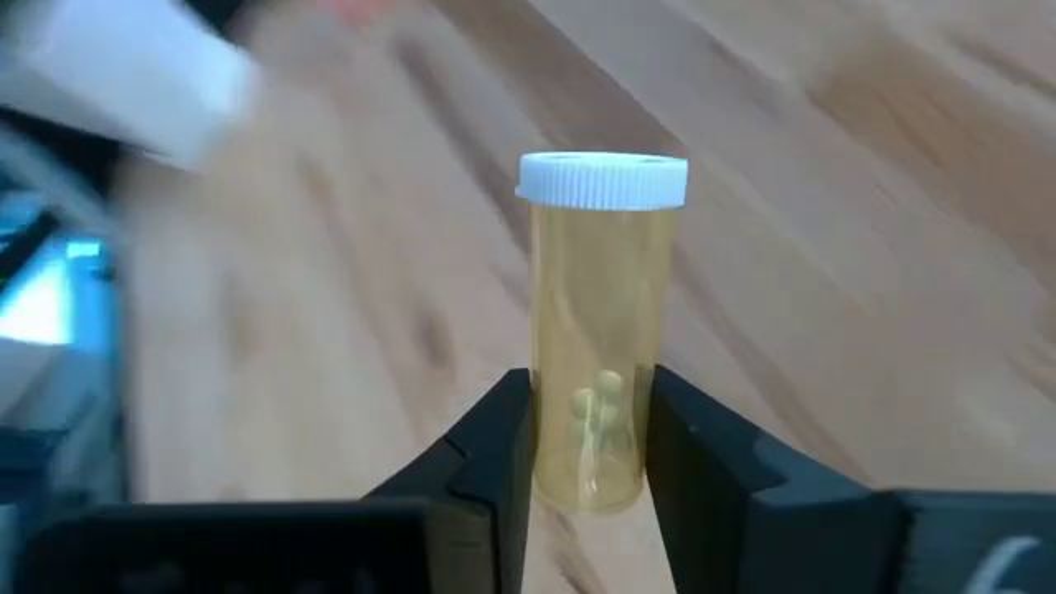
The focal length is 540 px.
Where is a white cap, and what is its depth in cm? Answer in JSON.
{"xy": [570, 180], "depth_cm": 7.9}
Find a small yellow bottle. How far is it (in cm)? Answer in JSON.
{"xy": [606, 197], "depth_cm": 7.8}
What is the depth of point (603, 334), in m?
0.087
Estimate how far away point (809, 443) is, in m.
0.178
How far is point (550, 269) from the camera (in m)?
0.087
